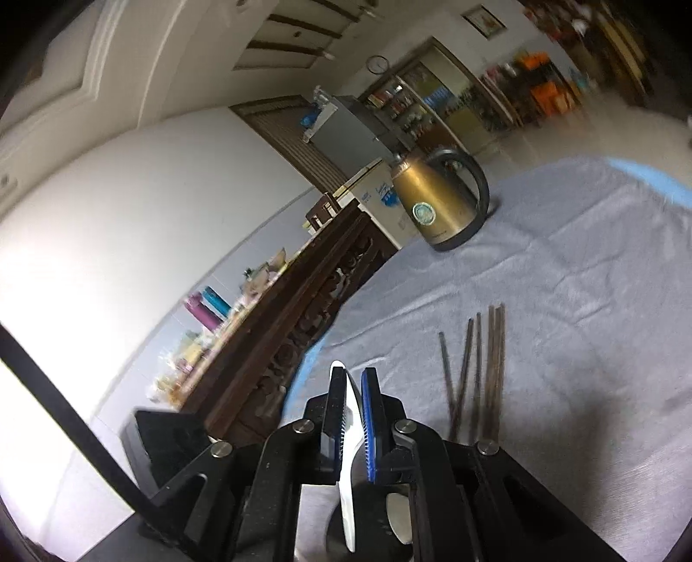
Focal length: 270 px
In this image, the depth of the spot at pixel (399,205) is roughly 86 inches.
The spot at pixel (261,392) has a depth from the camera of 23 inches.
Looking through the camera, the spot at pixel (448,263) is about 20 inches away.
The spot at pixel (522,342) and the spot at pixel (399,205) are 85 inches apart.
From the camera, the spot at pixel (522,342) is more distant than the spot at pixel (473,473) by 7 inches.
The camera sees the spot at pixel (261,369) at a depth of 23 inches.
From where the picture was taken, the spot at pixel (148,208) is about 53 inches away.
